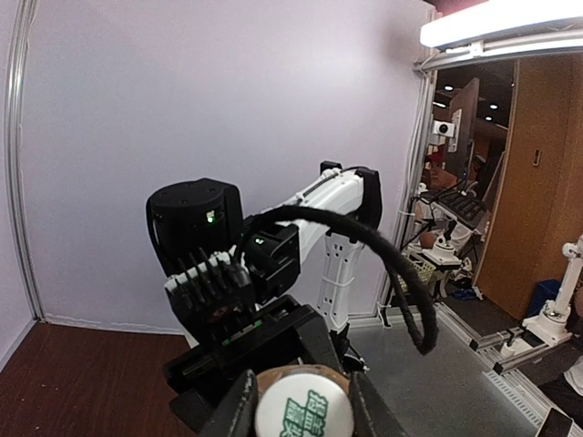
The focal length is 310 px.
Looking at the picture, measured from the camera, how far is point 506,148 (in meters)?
2.469

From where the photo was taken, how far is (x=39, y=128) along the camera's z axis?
0.524 metres

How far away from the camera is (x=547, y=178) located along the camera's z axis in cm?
199.2

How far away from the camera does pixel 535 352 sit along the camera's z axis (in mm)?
680

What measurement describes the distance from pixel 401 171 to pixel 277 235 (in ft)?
1.850

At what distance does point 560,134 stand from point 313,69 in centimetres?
244.9

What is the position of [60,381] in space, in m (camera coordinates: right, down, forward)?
(-0.501, 0.322, 0.453)

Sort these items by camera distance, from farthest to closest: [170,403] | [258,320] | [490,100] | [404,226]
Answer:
1. [490,100]
2. [404,226]
3. [258,320]
4. [170,403]

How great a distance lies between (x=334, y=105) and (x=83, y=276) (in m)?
0.763

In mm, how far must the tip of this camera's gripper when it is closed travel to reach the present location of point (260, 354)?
87

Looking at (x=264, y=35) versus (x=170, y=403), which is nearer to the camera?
(x=170, y=403)

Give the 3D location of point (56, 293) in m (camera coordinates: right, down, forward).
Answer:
(-0.662, 0.180, 0.644)

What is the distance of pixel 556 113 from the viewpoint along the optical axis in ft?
5.994

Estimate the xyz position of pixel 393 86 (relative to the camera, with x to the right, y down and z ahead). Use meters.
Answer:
(0.237, -0.353, 0.691)

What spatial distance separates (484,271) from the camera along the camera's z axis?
2.736 metres

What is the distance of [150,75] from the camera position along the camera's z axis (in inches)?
22.18

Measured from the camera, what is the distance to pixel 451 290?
2699mm

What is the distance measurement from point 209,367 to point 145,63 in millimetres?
653

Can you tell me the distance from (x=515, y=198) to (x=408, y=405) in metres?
2.614

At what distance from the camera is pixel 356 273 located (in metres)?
0.830

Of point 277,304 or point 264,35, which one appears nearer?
point 277,304

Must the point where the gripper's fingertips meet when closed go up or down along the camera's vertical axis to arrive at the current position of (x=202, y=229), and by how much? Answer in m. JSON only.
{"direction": "up", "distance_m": 0.051}

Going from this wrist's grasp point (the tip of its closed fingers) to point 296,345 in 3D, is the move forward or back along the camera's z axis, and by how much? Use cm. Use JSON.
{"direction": "forward", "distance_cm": 9.2}

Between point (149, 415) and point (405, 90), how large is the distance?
3.033 feet

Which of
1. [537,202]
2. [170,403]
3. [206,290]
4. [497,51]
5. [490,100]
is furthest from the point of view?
[490,100]

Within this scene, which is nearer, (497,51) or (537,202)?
(497,51)

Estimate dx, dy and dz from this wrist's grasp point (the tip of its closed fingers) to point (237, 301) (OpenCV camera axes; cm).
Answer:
(-2.8, -2.1, 3.6)
